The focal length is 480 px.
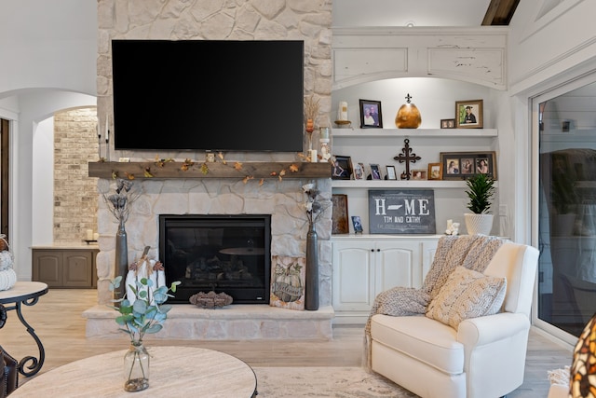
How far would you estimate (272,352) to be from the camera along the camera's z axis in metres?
3.79

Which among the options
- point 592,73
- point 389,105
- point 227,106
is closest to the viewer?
point 592,73

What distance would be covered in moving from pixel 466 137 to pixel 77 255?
4.98 metres

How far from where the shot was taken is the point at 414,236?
4.75 m

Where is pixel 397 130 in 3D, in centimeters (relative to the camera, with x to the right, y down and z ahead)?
(101, -70, 486)

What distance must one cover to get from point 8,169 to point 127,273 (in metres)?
3.23

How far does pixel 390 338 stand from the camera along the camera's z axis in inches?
118

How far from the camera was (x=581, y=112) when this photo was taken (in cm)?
382

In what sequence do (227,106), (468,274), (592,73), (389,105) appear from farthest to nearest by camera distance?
1. (389,105)
2. (227,106)
3. (592,73)
4. (468,274)

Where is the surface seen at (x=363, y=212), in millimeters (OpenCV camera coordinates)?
(696, 138, 5055)

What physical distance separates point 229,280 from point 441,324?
213 centimetres

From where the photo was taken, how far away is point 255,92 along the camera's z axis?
4.29 meters

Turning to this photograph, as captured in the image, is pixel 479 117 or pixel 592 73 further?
pixel 479 117

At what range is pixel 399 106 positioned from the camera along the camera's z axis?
5.10 meters

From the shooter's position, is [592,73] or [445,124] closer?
[592,73]

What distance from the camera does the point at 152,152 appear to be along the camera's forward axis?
4.42 m

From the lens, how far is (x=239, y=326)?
4.14m

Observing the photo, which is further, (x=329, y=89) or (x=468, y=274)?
(x=329, y=89)

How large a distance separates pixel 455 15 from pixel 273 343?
3.66 meters

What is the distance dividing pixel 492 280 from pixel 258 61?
270 cm

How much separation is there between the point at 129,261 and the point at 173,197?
0.71m

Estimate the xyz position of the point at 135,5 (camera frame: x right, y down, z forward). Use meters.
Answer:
(-1.49, -1.77, 4.37)

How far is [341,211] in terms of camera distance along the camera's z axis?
4.98m
